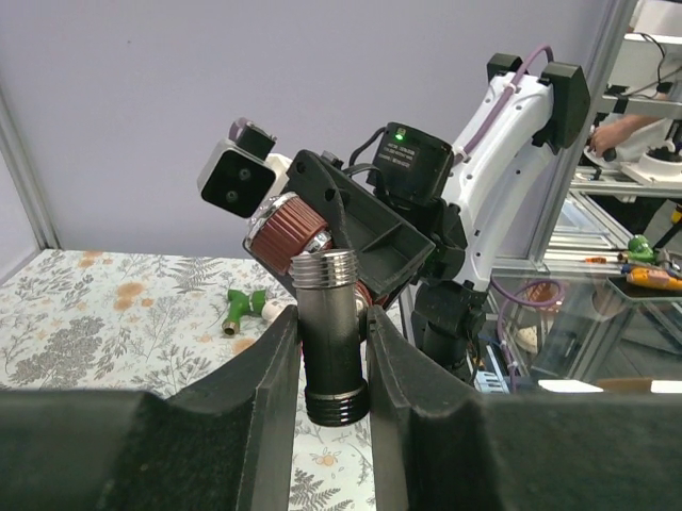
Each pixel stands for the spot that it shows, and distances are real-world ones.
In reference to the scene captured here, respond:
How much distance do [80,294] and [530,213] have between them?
2.804 ft

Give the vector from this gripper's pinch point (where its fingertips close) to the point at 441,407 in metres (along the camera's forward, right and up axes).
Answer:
(-0.087, 0.019, -0.004)

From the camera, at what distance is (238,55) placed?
685mm

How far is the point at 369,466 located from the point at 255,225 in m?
0.380

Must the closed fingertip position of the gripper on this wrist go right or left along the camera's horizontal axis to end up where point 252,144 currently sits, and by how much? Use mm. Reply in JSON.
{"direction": "left", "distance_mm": 58}

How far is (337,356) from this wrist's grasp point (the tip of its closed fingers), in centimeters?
2.9

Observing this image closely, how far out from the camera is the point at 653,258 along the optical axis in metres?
0.870

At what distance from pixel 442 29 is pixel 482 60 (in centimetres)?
8.5

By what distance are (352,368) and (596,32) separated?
2.588ft

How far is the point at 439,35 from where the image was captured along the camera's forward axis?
667mm

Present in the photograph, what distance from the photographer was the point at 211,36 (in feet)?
2.199

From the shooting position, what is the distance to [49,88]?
2.353 feet

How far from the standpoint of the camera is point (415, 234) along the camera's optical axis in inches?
9.34

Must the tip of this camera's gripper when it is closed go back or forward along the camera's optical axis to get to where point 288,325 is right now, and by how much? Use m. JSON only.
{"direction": "back", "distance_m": 0.030}

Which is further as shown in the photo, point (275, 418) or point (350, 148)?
point (350, 148)

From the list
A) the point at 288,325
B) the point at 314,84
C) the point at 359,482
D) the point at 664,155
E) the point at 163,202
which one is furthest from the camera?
the point at 664,155

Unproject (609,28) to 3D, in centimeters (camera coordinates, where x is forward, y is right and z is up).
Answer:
(64.7, 42.0, 36.8)

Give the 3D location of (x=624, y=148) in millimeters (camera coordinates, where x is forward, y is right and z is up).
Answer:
(1264, 870, 348)

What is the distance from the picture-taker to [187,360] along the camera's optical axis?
0.595 metres

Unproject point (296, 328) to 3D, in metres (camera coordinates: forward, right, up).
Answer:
(0.120, -0.014, -0.020)

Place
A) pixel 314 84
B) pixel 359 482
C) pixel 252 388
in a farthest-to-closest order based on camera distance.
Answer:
pixel 314 84
pixel 359 482
pixel 252 388

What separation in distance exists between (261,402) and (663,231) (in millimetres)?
3289

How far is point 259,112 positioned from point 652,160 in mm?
1186

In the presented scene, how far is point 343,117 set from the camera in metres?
0.738

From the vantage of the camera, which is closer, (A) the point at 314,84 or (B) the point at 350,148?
(A) the point at 314,84

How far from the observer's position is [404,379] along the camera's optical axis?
0.082 meters

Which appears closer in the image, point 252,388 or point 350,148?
point 252,388
